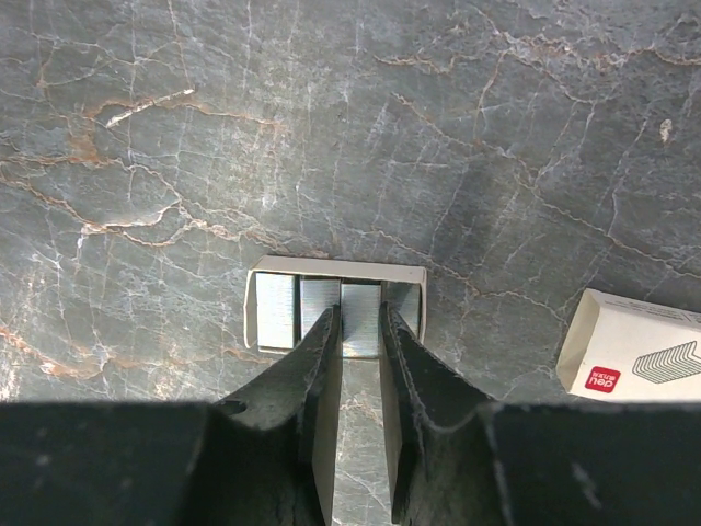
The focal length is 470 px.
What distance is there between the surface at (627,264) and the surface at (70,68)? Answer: 19 cm
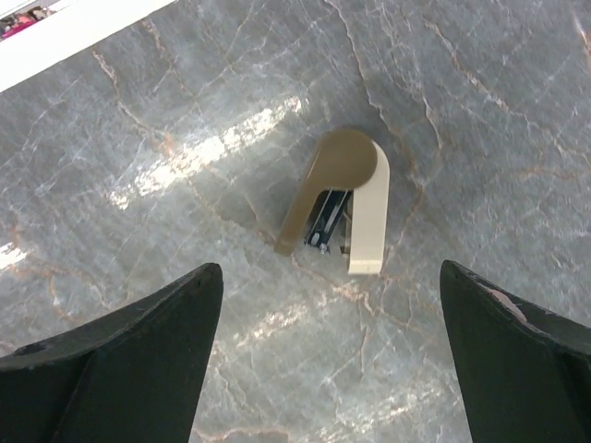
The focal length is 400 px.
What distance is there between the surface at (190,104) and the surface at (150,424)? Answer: 14 cm
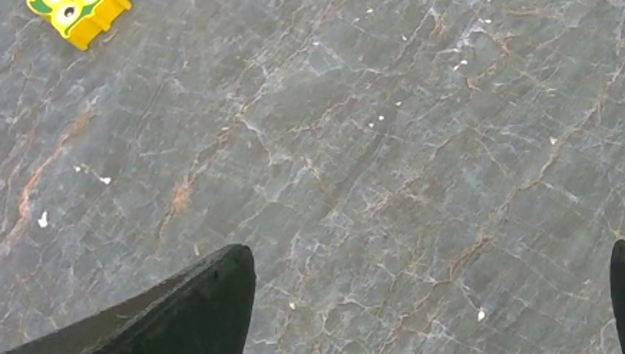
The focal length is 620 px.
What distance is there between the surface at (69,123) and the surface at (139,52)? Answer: 7 cm
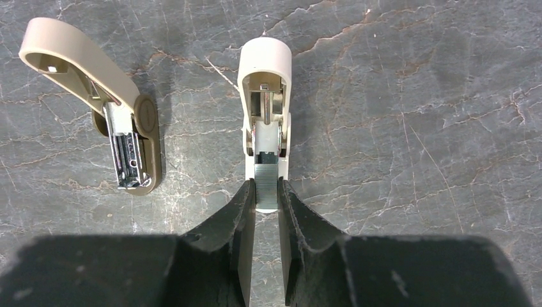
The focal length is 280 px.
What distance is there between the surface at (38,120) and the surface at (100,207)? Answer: 7 cm
